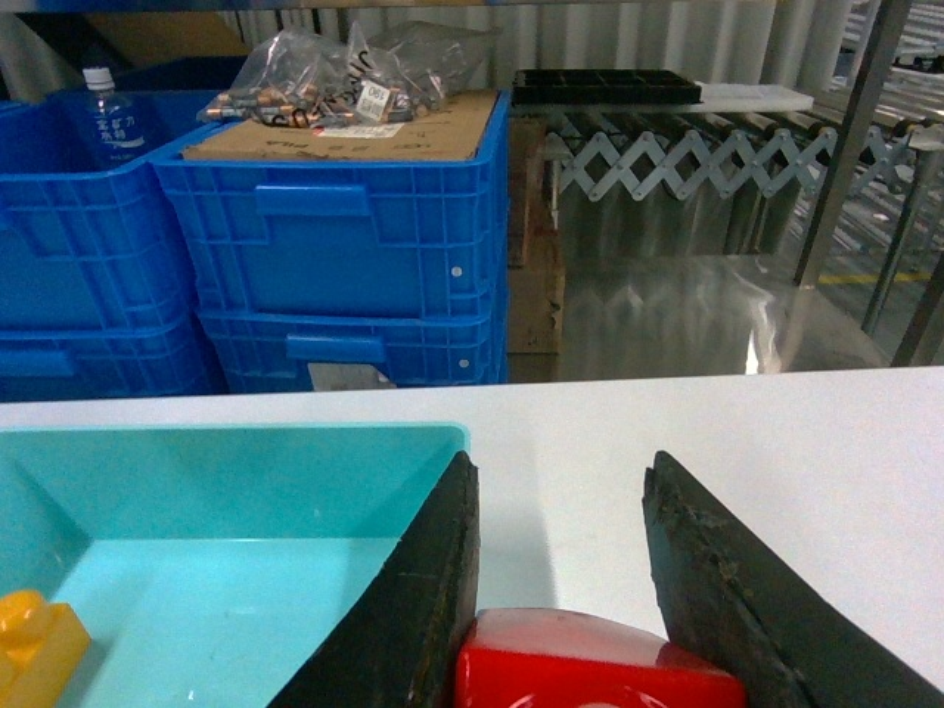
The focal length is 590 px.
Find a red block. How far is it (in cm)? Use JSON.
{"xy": [522, 657], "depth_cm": 6.7}
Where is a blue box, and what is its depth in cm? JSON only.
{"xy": [168, 360], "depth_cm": 62.0}
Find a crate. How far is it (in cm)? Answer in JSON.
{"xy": [345, 239], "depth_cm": 57.1}
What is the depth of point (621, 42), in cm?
183.7
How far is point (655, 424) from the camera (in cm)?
54.2
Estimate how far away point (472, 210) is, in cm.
55.2
